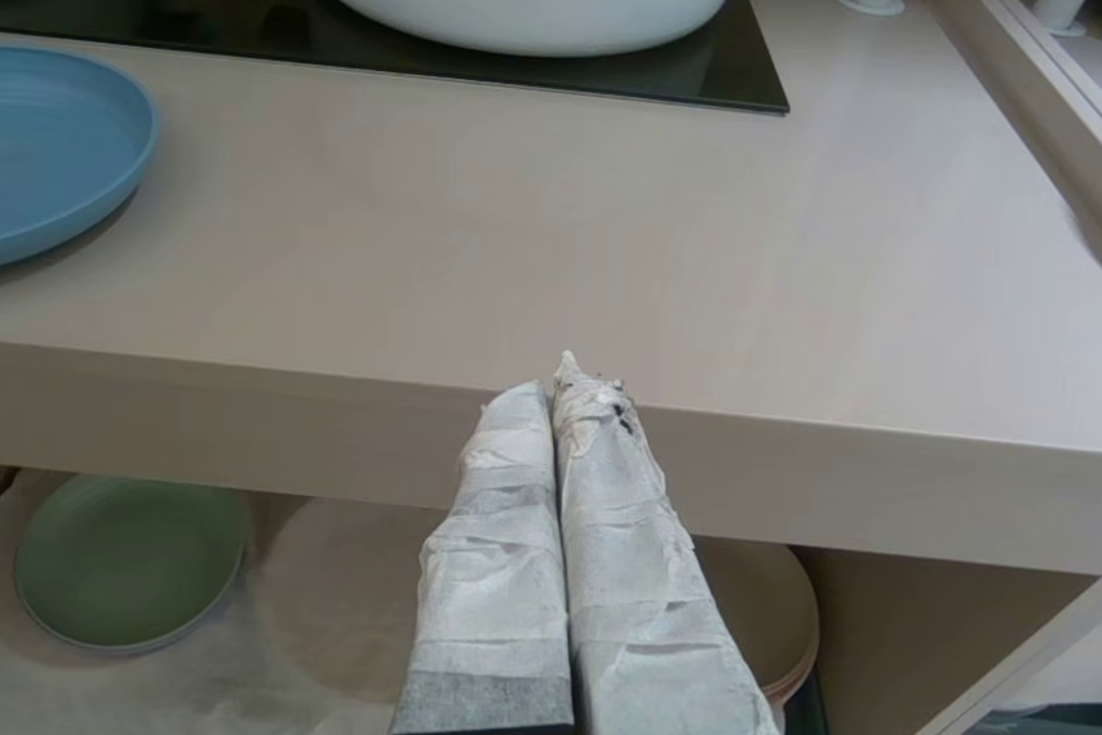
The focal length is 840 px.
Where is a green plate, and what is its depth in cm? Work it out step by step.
Position in the image: (124, 561)
Endpoints: (15, 553), (238, 575)
Apparent size = √((238 − 15)² + (575 − 553)²) = 224 px
Actual size ≈ 19.9 cm
Distance = focal length × actual size / apparent size = 840 × 19.9 / 224 = 74.6 cm
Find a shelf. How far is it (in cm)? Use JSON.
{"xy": [945, 624], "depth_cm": 57.8}
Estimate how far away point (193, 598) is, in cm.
73.4
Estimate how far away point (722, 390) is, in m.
0.35
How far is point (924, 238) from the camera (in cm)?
43.2
